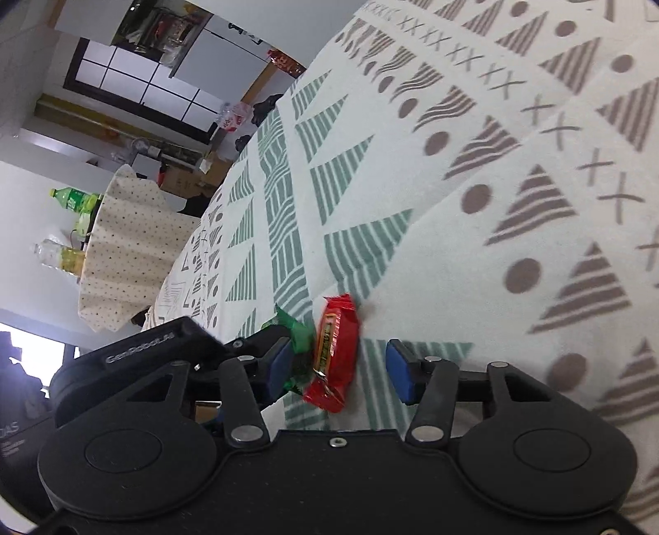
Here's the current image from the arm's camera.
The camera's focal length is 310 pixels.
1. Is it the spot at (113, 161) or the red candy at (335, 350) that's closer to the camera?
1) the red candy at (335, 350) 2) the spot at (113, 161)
1
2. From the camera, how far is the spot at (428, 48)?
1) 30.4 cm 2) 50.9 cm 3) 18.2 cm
3
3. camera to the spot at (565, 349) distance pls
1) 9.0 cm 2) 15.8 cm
1
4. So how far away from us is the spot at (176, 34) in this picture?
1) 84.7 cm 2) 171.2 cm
2
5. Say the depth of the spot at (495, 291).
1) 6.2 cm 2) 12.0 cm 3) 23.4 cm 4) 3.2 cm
2
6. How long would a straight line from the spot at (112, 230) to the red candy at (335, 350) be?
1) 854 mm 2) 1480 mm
1
